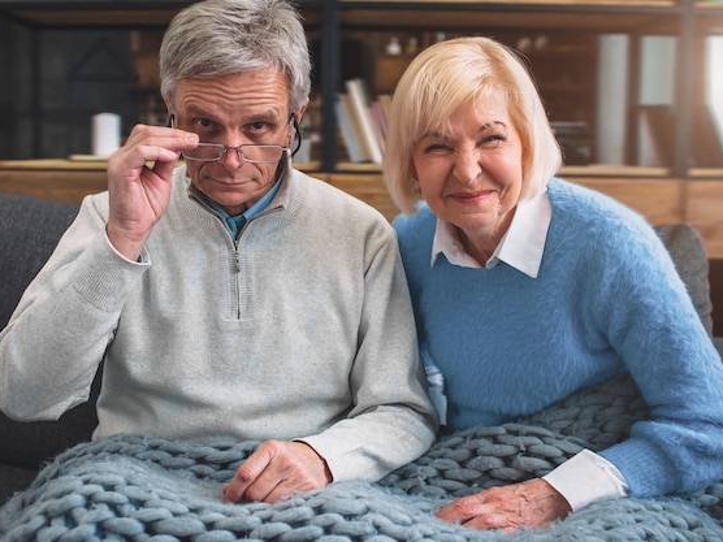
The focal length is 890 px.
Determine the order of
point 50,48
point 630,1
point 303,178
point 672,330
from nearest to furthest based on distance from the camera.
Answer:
point 672,330, point 303,178, point 630,1, point 50,48

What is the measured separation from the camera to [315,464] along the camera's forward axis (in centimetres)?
125

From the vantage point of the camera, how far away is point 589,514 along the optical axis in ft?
3.93

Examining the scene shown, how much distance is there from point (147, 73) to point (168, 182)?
1.64 metres

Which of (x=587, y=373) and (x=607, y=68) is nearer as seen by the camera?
(x=587, y=373)

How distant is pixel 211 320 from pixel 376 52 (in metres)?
1.54

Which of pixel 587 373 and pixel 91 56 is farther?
pixel 91 56

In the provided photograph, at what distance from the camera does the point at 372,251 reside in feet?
4.84

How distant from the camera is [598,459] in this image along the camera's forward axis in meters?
1.27

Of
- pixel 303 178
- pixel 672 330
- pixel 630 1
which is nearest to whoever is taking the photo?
pixel 672 330

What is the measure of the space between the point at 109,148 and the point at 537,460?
1.80m

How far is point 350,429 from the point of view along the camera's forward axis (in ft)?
4.35

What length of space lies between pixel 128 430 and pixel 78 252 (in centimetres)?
29

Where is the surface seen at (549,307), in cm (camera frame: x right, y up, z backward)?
(28, -5, -133)

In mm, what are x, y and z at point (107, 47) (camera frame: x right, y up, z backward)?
(-803, 706, -2812)

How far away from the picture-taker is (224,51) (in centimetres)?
132

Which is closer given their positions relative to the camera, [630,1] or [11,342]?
[11,342]

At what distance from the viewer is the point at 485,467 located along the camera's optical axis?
131cm

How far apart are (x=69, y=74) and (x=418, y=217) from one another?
1.74 metres

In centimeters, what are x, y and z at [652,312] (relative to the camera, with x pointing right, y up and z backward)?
(42, -6, -126)

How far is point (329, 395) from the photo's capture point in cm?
143

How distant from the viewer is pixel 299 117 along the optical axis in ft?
4.82

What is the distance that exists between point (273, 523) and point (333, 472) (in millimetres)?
186
